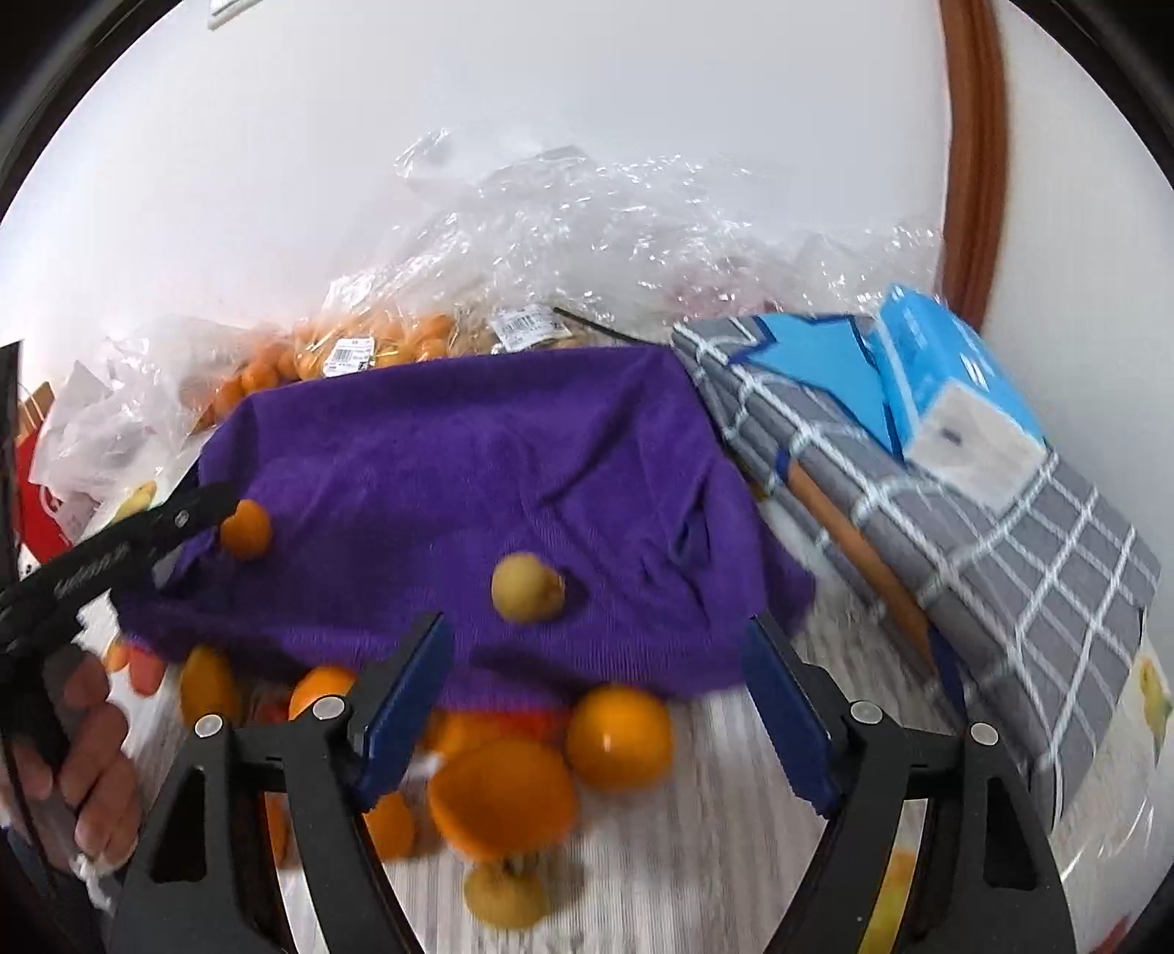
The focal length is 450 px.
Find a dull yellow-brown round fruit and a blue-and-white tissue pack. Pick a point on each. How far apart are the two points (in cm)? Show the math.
Dull yellow-brown round fruit: at (527, 591), depth ≈ 15.9 cm
Blue-and-white tissue pack: at (963, 422), depth ≈ 16.8 cm
Offset across the image ≈ 22.1 cm
Depth offset = 16.8 - 15.9 = 0.9 cm
Total distance = √(offset across the image² + depth offset²) = √(22.1² + 0.9²) = 22.1 cm
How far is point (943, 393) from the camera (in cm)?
16.7
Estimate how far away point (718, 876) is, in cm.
10.2
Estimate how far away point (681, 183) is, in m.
0.339
